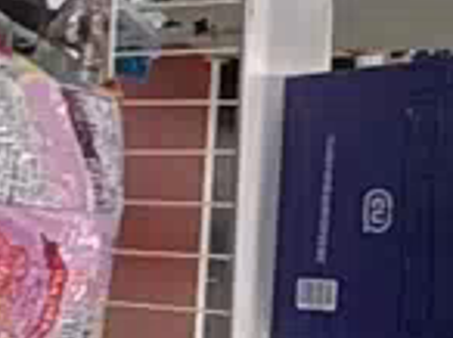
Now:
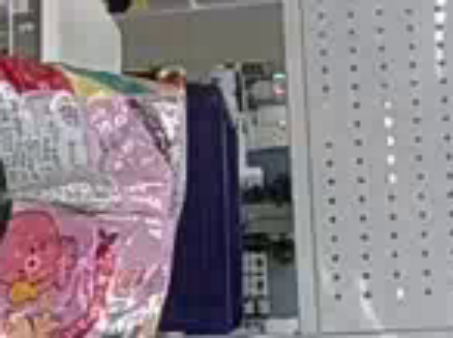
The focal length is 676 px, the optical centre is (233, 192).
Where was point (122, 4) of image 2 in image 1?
out of view
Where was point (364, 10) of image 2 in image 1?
out of view
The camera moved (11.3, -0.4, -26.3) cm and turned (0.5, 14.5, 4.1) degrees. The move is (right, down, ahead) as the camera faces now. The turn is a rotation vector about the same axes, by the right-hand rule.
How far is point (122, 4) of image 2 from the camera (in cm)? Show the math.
Match in image 1: out of view, so can't triangulate
Depth ~ 224.1 cm
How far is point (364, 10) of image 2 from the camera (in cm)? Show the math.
Match in image 1: out of view, so can't triangulate
Depth ~ 57.9 cm
